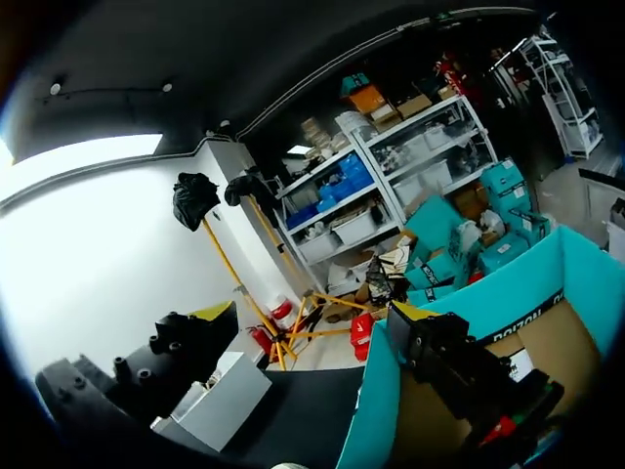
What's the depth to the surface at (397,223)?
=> 6.1 ft
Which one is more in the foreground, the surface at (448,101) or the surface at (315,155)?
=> the surface at (448,101)
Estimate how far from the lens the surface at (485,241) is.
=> 3.9 ft
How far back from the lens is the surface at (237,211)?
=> 7.0 ft
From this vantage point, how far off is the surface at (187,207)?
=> 4.1 ft
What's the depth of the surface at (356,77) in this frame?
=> 5.0 ft
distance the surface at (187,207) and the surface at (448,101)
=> 7.6 ft
